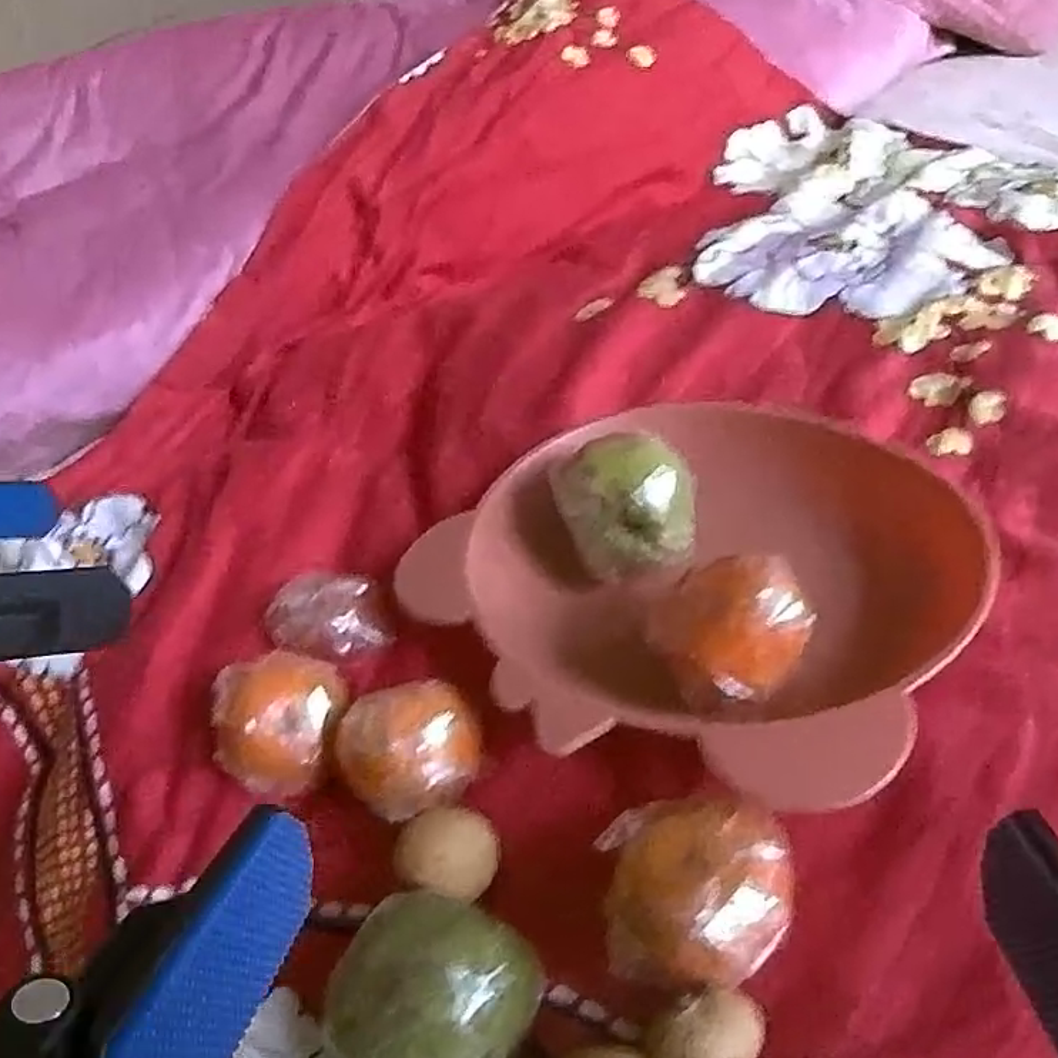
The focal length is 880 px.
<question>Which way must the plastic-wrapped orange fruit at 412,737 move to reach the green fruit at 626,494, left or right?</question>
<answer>Right.</answer>
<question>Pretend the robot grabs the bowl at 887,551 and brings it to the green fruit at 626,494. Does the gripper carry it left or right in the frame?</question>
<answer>Left.</answer>
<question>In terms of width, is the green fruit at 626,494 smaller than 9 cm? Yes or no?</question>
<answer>Yes.</answer>
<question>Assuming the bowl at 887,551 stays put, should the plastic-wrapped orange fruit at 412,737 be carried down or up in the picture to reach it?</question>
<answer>Up.</answer>
